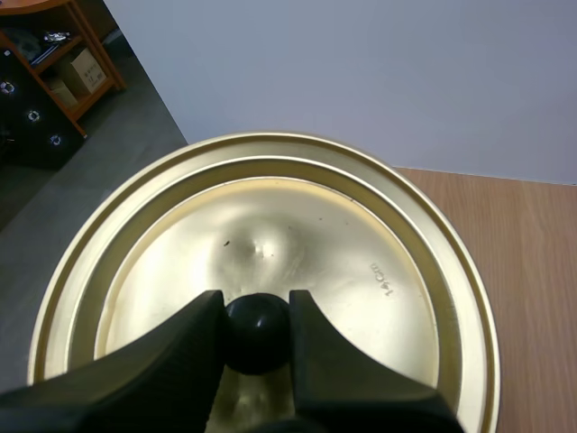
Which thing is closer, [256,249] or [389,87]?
[256,249]

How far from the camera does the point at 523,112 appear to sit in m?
0.393

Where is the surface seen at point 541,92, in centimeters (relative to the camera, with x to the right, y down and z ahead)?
(26.2, -13.1, 36.9)

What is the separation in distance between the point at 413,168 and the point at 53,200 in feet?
6.087

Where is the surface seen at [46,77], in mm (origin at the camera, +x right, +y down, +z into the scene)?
(-1351, -754, 1886)

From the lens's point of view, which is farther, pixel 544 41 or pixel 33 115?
pixel 33 115

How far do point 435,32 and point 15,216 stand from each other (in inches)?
80.81

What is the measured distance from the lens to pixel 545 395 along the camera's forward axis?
31.8 centimetres

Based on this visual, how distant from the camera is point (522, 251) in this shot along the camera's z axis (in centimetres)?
40.6

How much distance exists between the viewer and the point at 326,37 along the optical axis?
0.394m

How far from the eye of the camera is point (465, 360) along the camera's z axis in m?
0.122

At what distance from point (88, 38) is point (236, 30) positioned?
2.115 metres

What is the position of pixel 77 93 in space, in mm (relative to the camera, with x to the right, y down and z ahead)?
(-1301, -732, 2072)

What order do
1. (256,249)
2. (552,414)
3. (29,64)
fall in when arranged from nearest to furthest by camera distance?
(256,249), (552,414), (29,64)

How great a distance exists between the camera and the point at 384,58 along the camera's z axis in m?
0.393

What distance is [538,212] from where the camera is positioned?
433 mm

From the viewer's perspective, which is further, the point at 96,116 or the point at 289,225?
the point at 96,116

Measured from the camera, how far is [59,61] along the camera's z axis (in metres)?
1.914

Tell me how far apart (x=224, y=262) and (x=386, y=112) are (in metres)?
0.368

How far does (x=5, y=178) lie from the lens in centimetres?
193.5

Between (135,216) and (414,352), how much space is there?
0.125 meters

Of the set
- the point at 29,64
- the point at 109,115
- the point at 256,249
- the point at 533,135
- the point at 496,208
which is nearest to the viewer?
the point at 256,249

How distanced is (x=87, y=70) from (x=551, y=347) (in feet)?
8.016
